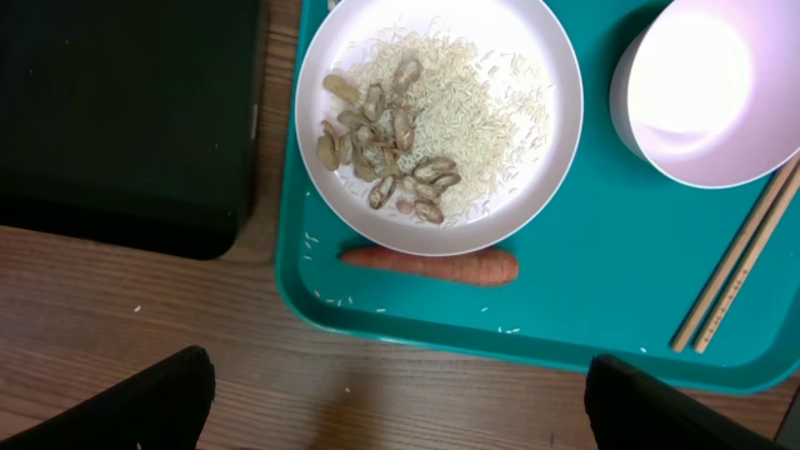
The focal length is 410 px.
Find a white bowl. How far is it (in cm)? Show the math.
Location: (509, 25)
Edge pixels: (296, 128), (580, 128)
Size in the image = 580 − 296 = 284 px
True size ≈ 18.7 cm
Distance from the camera = focal length × true size / size in the image = 410 × 18.7 / 284 = 27.0 cm
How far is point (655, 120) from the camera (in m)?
0.28
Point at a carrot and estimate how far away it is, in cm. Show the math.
Location: (488, 268)
Edge pixels: (350, 264), (517, 268)
Size in the image = √((517 − 350)² + (268 − 264)²) = 167 px
True size ≈ 11.9 cm
Distance from the camera = focal length × true size / size in the image = 410 × 11.9 / 167 = 29.2 cm
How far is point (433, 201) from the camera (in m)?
0.29
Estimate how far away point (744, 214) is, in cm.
29.8
